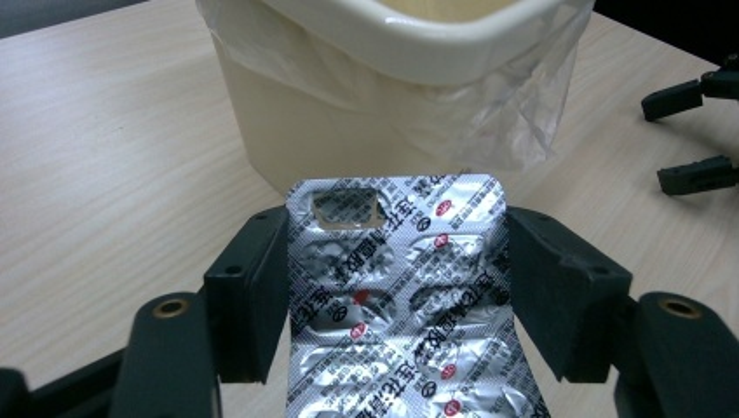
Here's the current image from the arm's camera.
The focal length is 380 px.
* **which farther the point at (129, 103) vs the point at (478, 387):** The point at (129, 103).
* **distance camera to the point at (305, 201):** 10.0 cm.
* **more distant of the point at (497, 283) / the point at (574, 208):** The point at (574, 208).
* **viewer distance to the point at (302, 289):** 9.5 cm.
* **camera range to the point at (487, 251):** 9.6 cm.
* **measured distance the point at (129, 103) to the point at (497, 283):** 31.0 cm.
